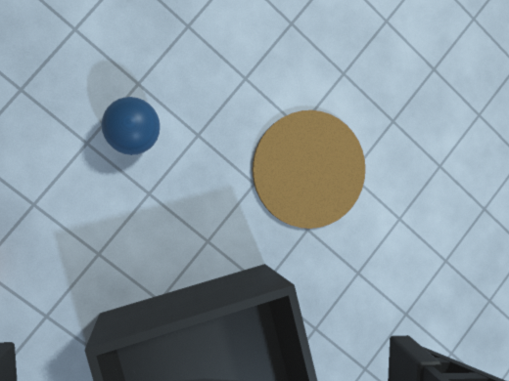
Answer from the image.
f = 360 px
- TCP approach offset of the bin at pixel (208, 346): 16.5 cm
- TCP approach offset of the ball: 13.3 cm
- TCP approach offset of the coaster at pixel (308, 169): 18.5 cm
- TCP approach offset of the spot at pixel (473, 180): 20.9 cm
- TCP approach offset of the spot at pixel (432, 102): 20.8 cm
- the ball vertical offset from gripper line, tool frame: 8.1 cm up
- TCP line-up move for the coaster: 8.5 cm to the right / 5.1 cm up
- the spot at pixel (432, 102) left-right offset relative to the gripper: 19.6 cm to the right
